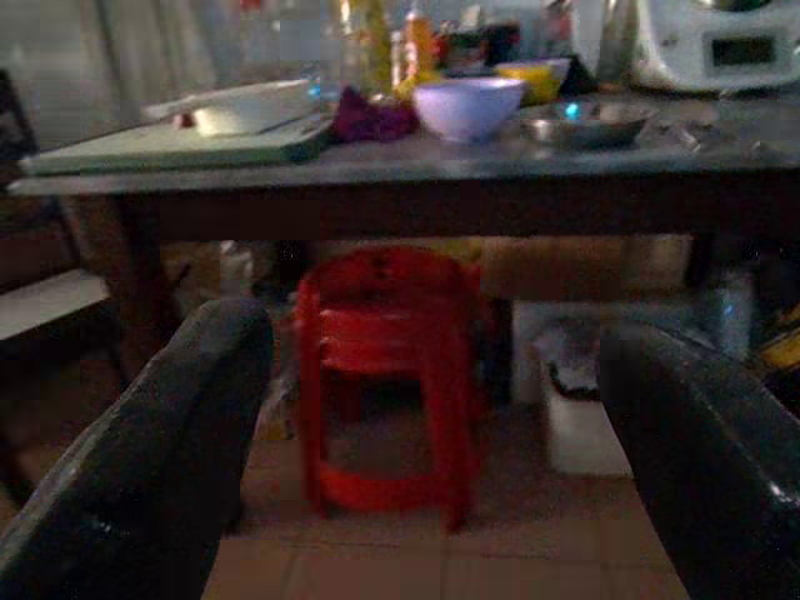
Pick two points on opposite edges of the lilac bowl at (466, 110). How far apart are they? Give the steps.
Actual size ≈ 12.2 cm
Edges: (417, 114), (518, 107)
Apparent size = sqrt((518 - 417)^2 + (114 - 107)^2) = 101 px
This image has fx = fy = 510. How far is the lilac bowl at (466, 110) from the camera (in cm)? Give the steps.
Depth = focal length * actual size / apparent size = 510 * 12.2 / 101 = 61.6 cm
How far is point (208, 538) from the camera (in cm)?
7.1
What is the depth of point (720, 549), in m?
0.065
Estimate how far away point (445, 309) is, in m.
0.812
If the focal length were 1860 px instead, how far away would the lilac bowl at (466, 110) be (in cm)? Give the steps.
Depth = focal length * actual size / apparent size = 1860 * 12.2 / 101 = 224.7 cm
